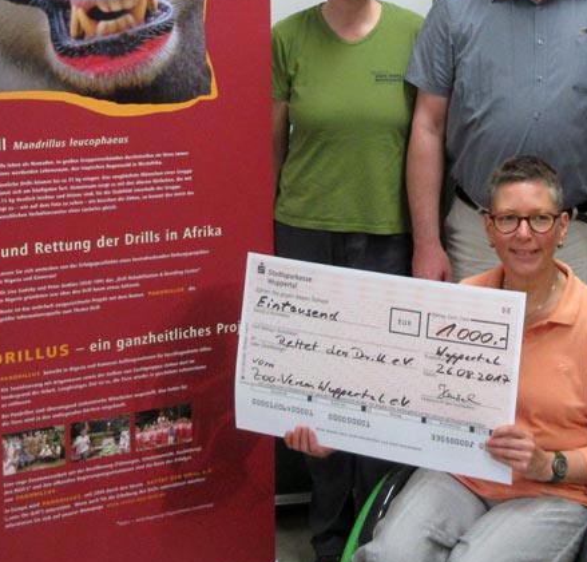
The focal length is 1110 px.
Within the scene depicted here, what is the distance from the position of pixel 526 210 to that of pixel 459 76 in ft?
2.16

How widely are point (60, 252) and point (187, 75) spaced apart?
18.2 inches

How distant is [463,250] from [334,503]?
720 millimetres

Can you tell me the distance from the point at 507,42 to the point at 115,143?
2.88 ft

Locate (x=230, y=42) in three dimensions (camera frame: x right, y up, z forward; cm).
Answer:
(-14, 52, 242)

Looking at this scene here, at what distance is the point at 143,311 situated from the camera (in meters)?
2.46

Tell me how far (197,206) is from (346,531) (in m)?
0.93

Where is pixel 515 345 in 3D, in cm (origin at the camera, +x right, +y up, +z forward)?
(37, -11, 182)

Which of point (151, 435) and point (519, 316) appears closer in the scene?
point (519, 316)

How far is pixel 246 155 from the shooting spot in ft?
8.18

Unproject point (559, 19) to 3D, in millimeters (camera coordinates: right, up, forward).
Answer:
(584, 574, 2370)

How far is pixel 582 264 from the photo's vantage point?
2.43 m

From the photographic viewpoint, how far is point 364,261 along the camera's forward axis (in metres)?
2.62

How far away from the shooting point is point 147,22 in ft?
7.65

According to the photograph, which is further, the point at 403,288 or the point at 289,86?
the point at 289,86

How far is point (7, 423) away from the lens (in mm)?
2389

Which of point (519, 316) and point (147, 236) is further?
point (147, 236)

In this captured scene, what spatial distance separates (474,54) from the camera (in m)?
2.40

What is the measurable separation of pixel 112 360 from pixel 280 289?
579 millimetres

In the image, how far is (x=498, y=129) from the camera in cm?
238

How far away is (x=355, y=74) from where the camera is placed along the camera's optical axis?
2531 millimetres
